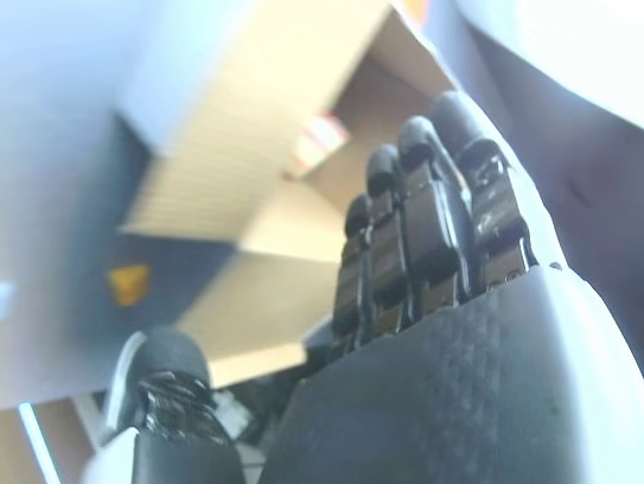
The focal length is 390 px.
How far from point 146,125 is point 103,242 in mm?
147

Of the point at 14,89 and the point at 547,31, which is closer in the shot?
the point at 14,89

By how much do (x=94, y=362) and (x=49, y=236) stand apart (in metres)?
0.190

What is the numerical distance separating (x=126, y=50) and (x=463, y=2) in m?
0.336

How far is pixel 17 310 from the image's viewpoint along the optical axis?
0.361 metres

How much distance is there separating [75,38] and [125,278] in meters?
0.211

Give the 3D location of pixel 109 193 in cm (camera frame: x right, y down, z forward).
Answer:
(-17.2, -3.8, 34.5)

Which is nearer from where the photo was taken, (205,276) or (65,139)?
(65,139)

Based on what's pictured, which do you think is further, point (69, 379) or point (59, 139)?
point (69, 379)

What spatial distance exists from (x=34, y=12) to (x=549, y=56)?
432 millimetres

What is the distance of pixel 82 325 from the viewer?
0.418 metres

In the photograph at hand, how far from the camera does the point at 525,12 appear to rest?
36.8 cm

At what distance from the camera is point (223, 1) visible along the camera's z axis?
0.235m

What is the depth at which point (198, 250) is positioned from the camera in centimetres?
44.6

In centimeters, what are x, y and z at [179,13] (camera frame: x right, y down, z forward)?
(-8.7, -14.0, 26.1)

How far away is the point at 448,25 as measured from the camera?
0.443 meters

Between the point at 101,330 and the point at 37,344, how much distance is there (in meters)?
0.055

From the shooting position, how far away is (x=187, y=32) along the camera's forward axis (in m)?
0.253

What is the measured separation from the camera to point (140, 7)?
274 millimetres

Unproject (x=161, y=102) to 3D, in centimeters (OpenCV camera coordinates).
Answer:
(-9.9, -8.7, 26.4)

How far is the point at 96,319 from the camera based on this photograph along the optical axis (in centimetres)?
42.3
